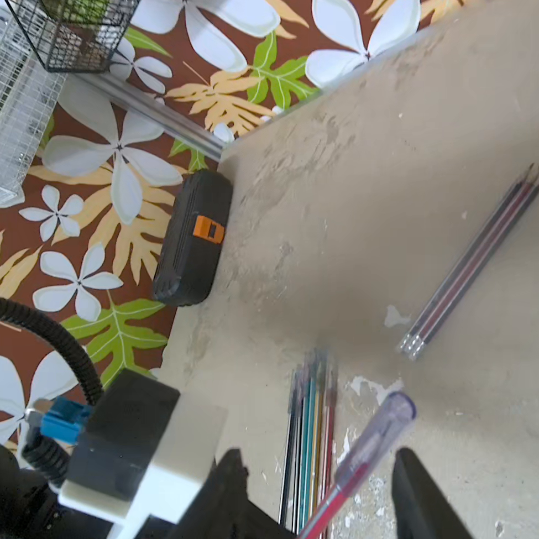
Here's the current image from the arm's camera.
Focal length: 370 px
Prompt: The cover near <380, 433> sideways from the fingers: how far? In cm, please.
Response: right 2.0 centimeters

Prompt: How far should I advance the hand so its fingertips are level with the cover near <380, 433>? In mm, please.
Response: roughly 20 millimeters

